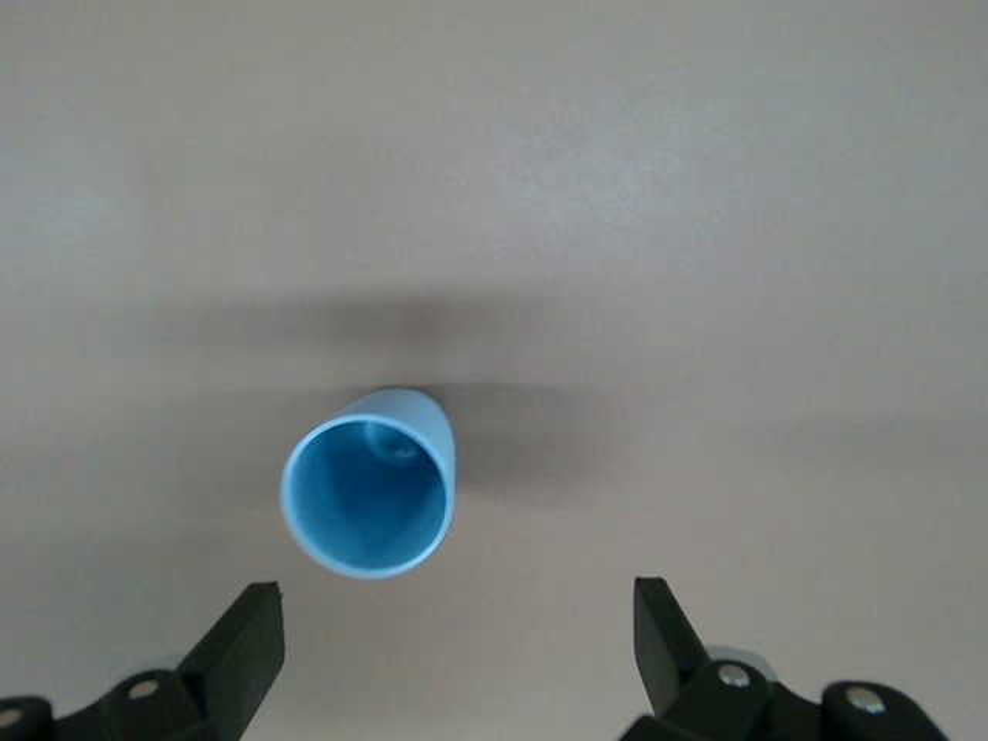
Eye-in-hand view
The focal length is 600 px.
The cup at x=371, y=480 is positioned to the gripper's left.
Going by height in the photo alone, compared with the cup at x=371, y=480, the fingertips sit lower.
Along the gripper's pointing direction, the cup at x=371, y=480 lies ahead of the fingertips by 0.190 meters.
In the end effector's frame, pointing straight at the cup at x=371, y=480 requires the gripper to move down.
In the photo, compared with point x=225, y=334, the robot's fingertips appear lower.
